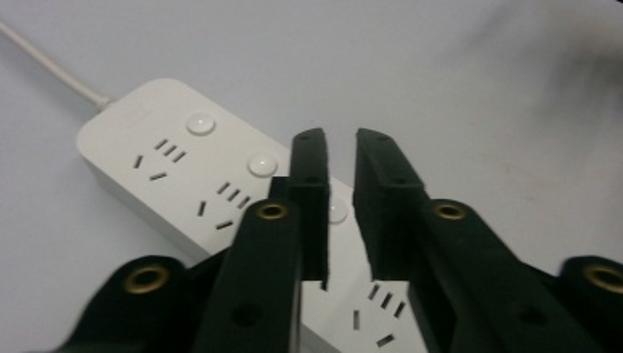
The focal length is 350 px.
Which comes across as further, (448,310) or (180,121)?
(180,121)

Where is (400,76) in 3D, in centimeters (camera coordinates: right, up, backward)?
(7.1, 8.0, -27.5)

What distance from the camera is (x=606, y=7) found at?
372 millimetres

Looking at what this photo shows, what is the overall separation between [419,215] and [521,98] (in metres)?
0.255

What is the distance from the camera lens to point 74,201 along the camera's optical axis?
0.620 feet

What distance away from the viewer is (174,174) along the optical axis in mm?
170

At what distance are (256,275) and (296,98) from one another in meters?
0.203

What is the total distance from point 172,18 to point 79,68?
0.083 meters

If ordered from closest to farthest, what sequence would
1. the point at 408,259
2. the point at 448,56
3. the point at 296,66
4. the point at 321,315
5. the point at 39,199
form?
the point at 408,259 → the point at 321,315 → the point at 39,199 → the point at 296,66 → the point at 448,56

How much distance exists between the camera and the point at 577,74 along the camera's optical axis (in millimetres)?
301

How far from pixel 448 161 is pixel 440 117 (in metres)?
0.039

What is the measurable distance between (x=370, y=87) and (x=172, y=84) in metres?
0.140

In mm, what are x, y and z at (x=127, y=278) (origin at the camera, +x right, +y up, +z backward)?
(-32, -18, -60)

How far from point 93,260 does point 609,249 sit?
29.1cm

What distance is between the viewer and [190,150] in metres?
0.178

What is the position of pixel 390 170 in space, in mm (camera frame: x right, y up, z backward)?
(20, 1, -87)

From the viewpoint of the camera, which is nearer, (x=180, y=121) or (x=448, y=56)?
(x=180, y=121)

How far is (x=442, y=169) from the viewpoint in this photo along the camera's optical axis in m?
0.228

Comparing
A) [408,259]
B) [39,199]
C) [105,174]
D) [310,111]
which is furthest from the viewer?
[310,111]

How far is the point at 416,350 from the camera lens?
5.43 inches

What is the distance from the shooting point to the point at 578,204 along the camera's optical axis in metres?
0.224

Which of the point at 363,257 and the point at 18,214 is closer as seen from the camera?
the point at 363,257

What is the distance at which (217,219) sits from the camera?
159 millimetres
